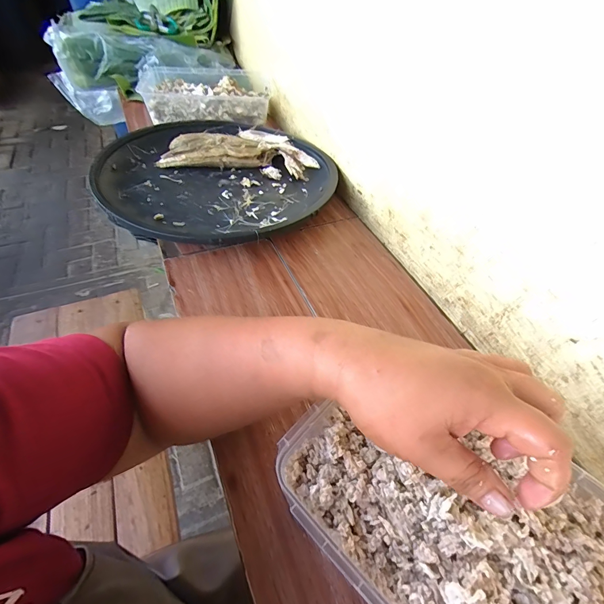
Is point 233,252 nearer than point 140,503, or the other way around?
point 233,252

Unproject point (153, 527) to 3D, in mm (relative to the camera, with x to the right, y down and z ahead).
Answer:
(-228, 348, 526)

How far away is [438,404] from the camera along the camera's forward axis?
17.8cm

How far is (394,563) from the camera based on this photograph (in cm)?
21.6

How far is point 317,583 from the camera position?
0.26 metres

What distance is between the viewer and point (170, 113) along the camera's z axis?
66.6cm

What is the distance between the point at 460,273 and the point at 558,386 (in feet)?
0.49

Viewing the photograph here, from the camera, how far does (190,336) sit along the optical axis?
0.27 m

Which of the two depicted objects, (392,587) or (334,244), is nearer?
(392,587)

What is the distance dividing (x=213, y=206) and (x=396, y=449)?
43.1 cm

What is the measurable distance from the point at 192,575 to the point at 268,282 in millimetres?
359

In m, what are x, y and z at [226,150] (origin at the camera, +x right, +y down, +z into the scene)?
(-0.127, -0.255, 0.575)

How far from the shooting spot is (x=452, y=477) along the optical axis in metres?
0.18

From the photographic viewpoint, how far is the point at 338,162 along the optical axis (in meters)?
0.57

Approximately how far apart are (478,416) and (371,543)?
0.12 meters

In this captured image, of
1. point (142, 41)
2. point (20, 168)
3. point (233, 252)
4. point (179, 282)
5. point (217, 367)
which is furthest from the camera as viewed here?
point (20, 168)

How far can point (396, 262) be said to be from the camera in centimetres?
49.2

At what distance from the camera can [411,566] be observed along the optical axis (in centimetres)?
21.3

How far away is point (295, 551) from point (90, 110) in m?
1.24

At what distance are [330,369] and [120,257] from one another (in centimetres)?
155.0

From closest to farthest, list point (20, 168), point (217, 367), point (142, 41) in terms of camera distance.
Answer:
1. point (217, 367)
2. point (142, 41)
3. point (20, 168)

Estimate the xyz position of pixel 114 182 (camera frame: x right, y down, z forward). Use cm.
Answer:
(-28.7, -18.2, 52.2)

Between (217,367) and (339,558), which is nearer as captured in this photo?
(339,558)
